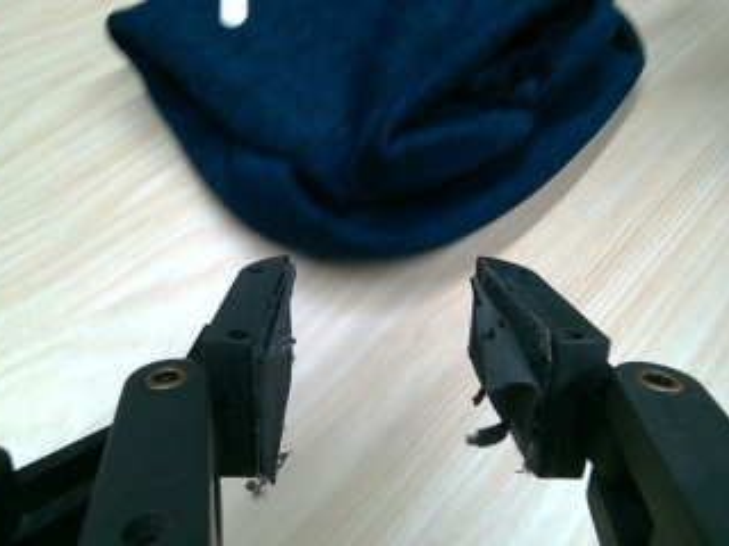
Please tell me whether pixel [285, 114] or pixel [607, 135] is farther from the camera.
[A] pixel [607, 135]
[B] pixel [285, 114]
A

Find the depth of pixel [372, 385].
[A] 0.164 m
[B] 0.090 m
A

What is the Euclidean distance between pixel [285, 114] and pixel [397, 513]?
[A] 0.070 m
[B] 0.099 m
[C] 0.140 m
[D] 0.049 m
C

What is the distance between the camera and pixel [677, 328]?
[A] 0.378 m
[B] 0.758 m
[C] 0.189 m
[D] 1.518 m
C

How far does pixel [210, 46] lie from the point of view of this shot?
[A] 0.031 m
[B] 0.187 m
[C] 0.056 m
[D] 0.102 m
B

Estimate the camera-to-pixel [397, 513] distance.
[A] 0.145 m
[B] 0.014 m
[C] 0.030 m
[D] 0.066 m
A

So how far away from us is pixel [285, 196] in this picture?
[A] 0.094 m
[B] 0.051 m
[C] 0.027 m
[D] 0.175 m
D

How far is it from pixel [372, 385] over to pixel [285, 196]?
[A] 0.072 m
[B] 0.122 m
A

